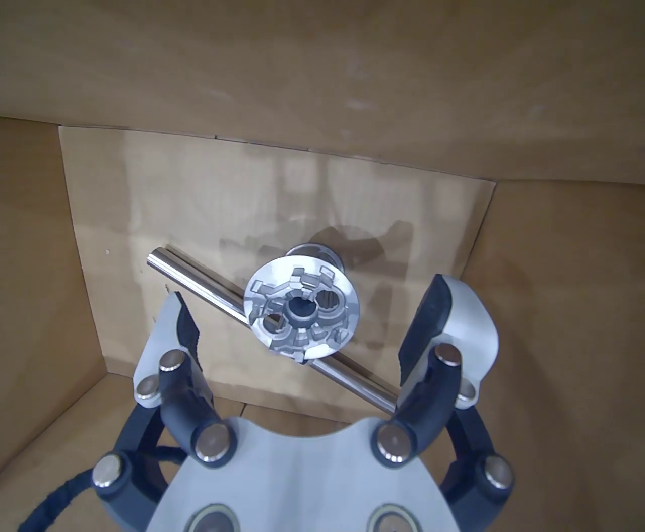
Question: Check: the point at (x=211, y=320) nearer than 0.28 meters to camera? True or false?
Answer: true

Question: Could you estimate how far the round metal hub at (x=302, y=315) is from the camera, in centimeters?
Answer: 13 centimeters

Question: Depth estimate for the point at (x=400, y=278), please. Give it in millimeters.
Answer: 168 millimeters

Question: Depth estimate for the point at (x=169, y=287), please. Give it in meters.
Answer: 0.20 meters

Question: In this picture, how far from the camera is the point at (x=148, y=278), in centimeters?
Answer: 20 centimeters

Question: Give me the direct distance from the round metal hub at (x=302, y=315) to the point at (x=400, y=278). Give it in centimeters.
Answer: 8 centimeters

